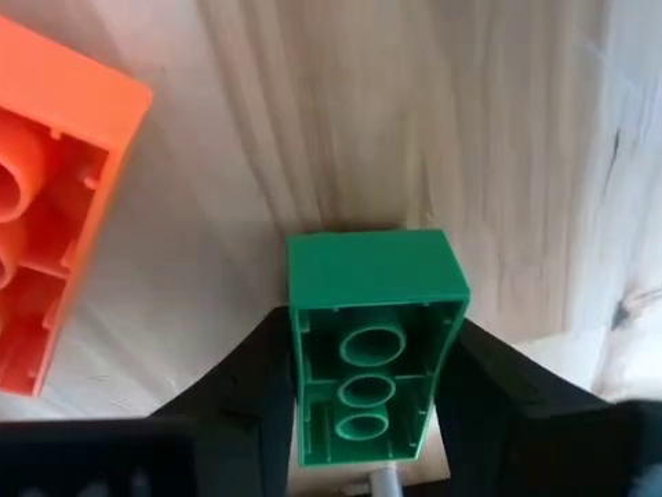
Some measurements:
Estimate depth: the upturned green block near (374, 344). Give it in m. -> About 0.094 m
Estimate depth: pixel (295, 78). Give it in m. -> About 0.078 m
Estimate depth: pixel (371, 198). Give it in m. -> About 0.097 m
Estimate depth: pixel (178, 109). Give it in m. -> About 0.080 m
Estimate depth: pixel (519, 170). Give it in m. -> About 0.097 m
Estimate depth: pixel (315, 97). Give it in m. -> About 0.081 m
